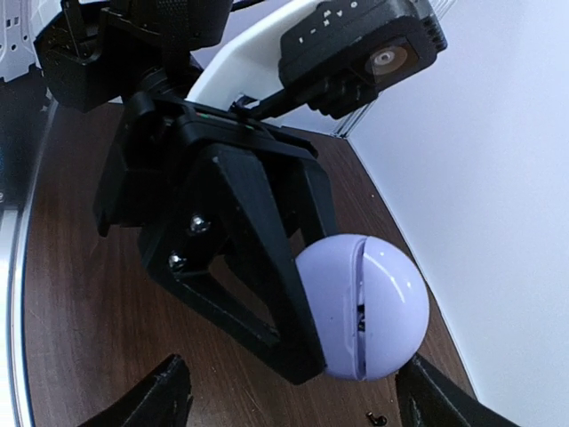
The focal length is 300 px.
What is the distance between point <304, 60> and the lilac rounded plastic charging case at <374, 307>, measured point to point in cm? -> approx. 7.7 centimeters
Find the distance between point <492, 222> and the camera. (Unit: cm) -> approx. 51.2 centimeters
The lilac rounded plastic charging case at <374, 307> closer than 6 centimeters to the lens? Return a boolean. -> false
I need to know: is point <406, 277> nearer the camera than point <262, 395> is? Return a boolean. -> true
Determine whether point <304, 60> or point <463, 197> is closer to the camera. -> point <304, 60>
